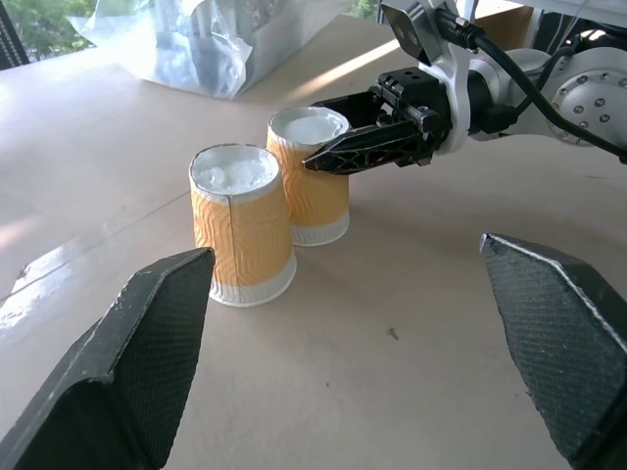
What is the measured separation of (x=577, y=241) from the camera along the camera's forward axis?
0.319 m

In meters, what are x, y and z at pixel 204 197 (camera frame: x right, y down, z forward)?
(-0.063, -0.022, 0.223)

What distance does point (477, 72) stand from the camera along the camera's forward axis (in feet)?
0.863

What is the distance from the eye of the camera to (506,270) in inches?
3.59

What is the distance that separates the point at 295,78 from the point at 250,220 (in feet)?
1.291

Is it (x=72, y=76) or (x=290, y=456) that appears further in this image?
(x=72, y=76)

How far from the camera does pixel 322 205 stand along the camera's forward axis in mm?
282

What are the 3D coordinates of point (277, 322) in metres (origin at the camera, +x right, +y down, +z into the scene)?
(-0.023, 0.056, 0.248)

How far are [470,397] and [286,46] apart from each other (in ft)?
1.683

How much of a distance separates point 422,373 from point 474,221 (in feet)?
0.526

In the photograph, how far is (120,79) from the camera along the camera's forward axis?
535mm

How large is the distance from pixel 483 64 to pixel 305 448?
0.263 metres

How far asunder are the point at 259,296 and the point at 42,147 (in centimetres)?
31.1

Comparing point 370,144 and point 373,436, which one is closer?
point 373,436

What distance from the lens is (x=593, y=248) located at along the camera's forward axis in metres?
0.313

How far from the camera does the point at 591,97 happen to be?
25.6 centimetres

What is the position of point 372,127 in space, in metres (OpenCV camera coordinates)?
(0.038, -0.071, 0.252)

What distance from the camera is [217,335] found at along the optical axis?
0.239 m

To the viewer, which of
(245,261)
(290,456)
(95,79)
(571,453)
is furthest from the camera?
(95,79)

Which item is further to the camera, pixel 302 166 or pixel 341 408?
pixel 302 166

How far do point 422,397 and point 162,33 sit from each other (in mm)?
481

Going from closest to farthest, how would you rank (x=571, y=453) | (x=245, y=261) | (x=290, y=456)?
(x=571, y=453)
(x=290, y=456)
(x=245, y=261)

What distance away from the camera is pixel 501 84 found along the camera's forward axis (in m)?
0.260
